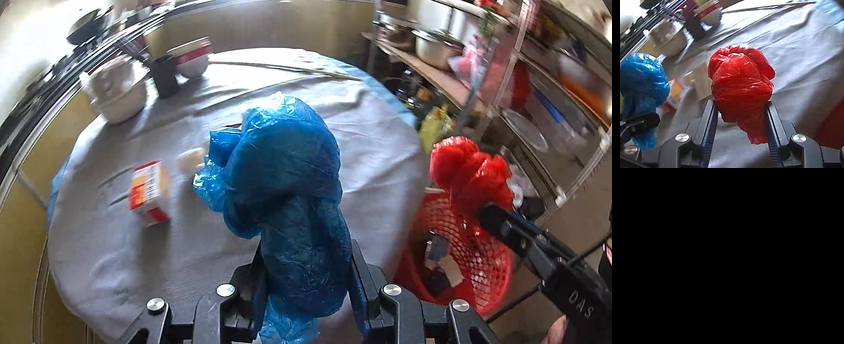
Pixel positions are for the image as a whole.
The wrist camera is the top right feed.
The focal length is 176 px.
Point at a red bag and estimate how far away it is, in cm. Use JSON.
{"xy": [740, 83], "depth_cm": 11.7}
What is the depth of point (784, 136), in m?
0.08
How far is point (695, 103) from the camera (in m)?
0.41
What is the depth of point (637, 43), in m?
0.89
